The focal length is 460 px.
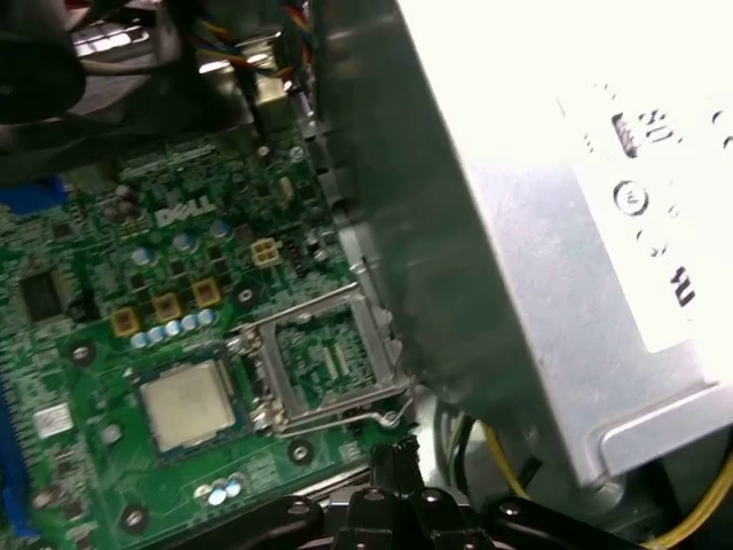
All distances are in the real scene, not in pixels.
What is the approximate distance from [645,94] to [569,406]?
0.183ft

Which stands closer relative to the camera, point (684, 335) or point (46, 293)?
point (684, 335)

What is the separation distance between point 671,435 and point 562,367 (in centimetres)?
2.2

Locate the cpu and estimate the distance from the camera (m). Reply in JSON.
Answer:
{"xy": [187, 403], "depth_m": 0.195}

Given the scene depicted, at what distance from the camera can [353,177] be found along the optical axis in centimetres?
17.6

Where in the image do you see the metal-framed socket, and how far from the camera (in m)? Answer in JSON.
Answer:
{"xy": [326, 364], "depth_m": 0.208}

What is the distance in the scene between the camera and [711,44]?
8.1 centimetres

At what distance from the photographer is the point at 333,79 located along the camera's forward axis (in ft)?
0.490

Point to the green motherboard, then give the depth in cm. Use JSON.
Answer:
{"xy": [103, 344], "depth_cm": 20.0}

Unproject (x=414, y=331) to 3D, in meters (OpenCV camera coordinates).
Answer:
(0.018, 0.019, 0.167)

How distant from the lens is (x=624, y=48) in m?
0.079

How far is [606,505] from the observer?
22.4 centimetres

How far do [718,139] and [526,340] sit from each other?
5.1 centimetres

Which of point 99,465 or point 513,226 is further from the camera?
point 99,465

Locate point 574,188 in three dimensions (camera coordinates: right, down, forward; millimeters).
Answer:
(35, -16, 76)

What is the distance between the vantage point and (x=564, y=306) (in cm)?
7.4

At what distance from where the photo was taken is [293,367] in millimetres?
207

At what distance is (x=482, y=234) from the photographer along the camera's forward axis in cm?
7.6

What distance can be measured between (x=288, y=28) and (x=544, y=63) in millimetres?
129

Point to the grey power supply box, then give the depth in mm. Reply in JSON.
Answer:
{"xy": [551, 218], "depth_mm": 75}

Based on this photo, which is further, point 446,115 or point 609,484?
point 609,484
